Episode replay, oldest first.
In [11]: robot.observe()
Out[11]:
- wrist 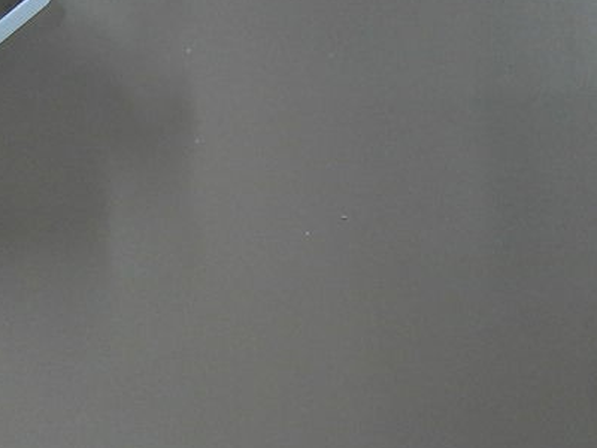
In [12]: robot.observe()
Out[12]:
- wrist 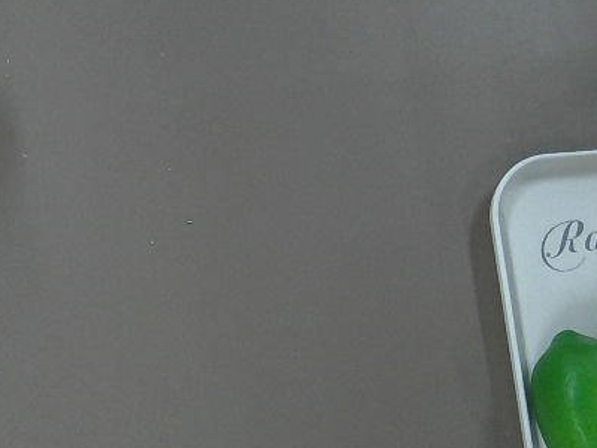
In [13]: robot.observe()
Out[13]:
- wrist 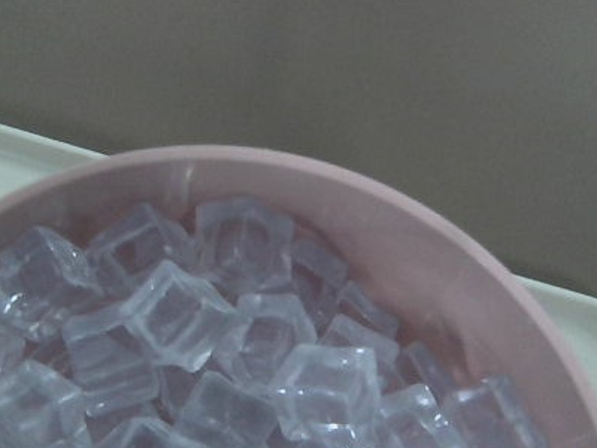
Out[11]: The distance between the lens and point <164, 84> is 393 mm.
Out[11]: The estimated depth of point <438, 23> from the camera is 405 mm.
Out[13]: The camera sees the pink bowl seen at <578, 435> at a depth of 171 mm.
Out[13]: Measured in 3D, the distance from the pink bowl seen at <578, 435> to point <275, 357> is 81 mm.
